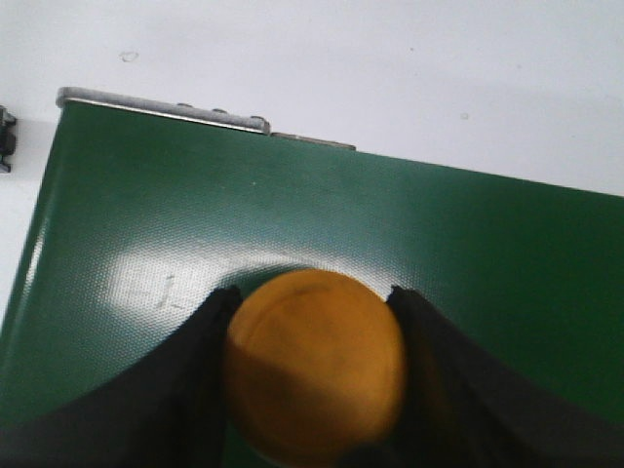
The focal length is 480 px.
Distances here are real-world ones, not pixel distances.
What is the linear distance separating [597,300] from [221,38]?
21.4 cm

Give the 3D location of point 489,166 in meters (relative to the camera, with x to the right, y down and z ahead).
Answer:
(0.093, -0.024, 0.253)

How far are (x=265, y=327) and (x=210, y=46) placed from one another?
19.8cm

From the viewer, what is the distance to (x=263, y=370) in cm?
9.8

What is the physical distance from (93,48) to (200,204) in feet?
0.457

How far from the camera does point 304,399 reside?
0.096m

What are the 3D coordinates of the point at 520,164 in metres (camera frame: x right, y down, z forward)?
(0.109, -0.025, 0.254)

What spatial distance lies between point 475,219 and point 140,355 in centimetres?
12.7

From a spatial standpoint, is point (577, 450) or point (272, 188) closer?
point (577, 450)

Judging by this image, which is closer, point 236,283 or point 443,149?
point 236,283

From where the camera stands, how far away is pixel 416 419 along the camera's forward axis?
0.328ft

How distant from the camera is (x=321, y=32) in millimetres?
263

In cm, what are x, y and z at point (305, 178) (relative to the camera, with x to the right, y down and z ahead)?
(-0.3, -1.2, 17.6)

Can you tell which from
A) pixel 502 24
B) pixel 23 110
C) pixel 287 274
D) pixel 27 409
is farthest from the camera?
pixel 502 24

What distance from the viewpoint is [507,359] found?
0.167 m

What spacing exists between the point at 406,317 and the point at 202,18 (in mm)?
213

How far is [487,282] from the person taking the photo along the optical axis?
0.172m

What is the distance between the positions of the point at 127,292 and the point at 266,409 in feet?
0.295

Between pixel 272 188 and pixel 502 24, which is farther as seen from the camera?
pixel 502 24

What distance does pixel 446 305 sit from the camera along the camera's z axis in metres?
0.170

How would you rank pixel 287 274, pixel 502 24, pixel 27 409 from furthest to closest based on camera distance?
1. pixel 502 24
2. pixel 27 409
3. pixel 287 274

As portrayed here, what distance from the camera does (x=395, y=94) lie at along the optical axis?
0.258 meters

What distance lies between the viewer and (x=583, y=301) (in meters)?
0.172
